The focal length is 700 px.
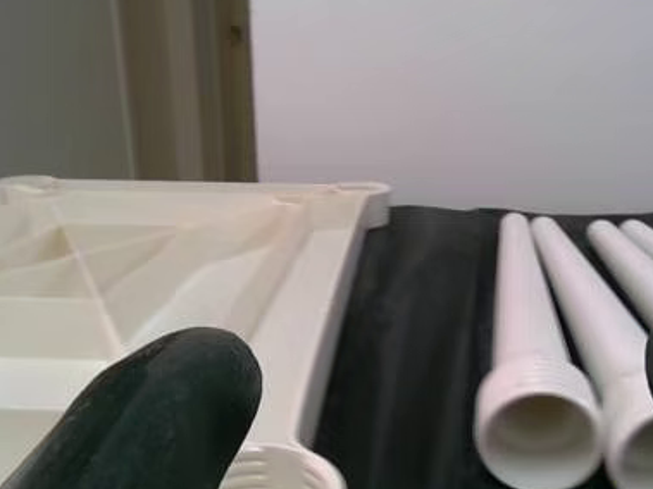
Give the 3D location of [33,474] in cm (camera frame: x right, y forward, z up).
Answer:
(-2.6, 6.5, -2.1)

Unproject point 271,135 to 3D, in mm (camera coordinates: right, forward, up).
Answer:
(-52, 700, 107)

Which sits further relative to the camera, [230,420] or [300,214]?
[300,214]

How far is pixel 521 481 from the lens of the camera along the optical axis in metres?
0.27

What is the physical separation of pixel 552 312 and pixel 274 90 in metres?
0.42

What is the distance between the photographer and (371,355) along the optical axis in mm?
382

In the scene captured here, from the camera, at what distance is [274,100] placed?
698 millimetres

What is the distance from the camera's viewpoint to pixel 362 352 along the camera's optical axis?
0.39 meters

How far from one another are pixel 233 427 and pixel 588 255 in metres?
0.48

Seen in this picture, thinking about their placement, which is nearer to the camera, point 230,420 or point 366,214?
point 230,420

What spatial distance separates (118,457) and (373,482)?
0.22 metres

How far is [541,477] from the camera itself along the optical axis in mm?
266

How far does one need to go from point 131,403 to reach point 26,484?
1.3cm

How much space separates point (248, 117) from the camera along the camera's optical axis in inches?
27.63

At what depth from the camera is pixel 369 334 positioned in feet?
1.34

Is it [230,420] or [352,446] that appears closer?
[230,420]

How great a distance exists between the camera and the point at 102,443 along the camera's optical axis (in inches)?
2.66

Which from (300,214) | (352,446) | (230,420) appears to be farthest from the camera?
(300,214)

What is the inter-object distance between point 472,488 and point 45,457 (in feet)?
0.77

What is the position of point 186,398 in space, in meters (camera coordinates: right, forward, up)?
(-0.015, 0.078, -0.017)

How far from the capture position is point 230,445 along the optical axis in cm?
8.4

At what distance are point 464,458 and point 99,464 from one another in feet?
0.81

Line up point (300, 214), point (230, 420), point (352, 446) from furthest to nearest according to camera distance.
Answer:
point (300, 214) → point (352, 446) → point (230, 420)
